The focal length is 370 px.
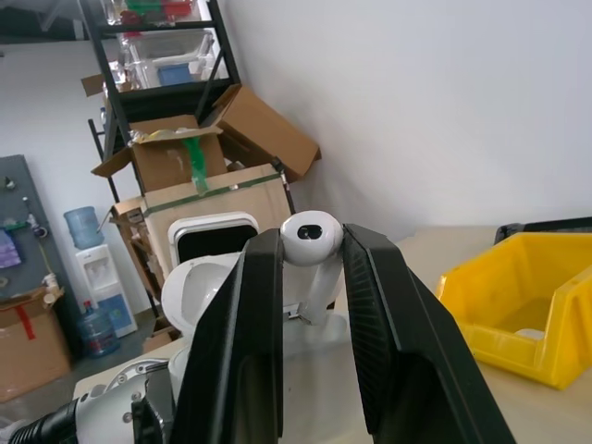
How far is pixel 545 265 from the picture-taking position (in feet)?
1.456

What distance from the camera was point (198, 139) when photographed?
103.3 centimetres

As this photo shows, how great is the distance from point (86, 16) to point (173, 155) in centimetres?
53.7

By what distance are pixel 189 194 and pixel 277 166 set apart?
0.917 ft

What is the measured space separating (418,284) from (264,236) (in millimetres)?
40

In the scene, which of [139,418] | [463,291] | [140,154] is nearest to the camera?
[139,418]

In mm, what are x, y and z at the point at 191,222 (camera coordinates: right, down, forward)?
(-55, 1, 200)

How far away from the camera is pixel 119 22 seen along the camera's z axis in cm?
119.0

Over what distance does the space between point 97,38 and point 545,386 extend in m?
1.331

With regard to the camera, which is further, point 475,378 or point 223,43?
point 223,43

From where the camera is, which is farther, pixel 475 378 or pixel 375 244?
pixel 375 244

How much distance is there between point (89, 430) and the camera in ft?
0.645

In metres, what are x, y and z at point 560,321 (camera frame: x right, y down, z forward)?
(0.215, 0.081, 0.287)

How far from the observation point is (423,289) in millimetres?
68

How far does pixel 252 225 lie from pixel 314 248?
0.386 ft

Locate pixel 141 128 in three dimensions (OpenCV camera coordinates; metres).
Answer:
(-0.467, -0.290, 1.141)

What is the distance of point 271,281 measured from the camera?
0.069m

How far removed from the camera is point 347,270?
90mm

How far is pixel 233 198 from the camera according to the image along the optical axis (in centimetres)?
103.3

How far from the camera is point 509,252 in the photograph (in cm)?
44.0

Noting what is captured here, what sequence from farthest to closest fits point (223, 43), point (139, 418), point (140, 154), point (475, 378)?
1. point (223, 43)
2. point (140, 154)
3. point (139, 418)
4. point (475, 378)

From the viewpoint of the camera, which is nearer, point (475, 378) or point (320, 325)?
point (475, 378)

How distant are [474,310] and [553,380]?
0.123 meters
